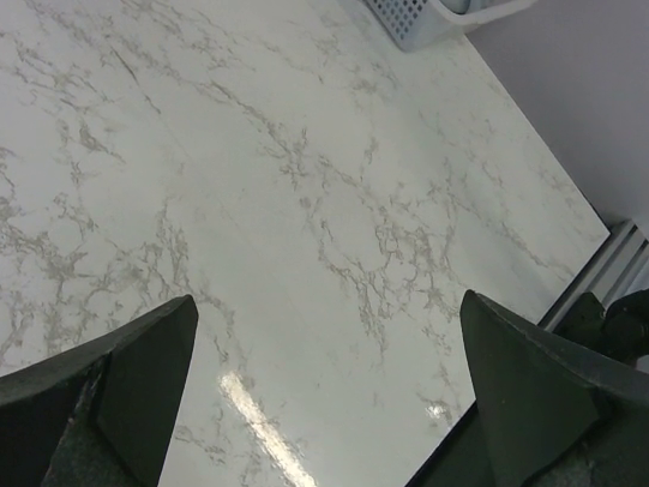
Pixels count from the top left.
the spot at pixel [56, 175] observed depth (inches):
15.9
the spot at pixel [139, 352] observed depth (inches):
4.2
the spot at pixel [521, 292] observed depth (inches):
23.4
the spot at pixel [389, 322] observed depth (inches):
19.5
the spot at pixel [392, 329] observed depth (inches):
19.4
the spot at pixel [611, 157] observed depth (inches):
29.0
